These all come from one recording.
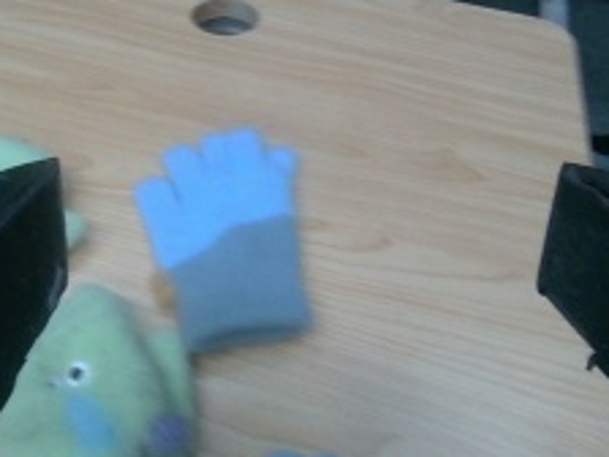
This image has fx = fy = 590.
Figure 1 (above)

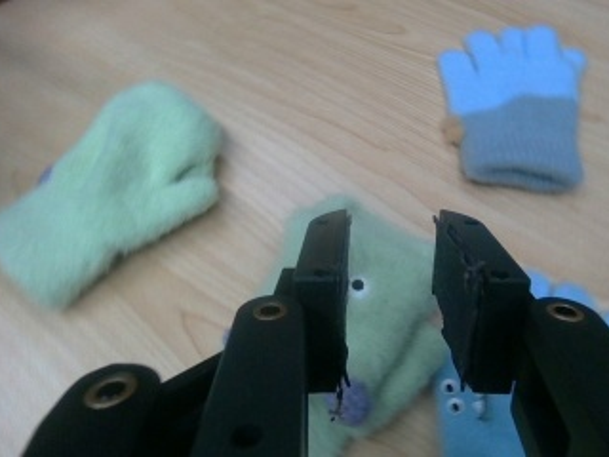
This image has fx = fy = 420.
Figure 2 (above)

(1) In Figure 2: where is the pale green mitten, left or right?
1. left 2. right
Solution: 1
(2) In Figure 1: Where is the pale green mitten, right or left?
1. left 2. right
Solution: 1
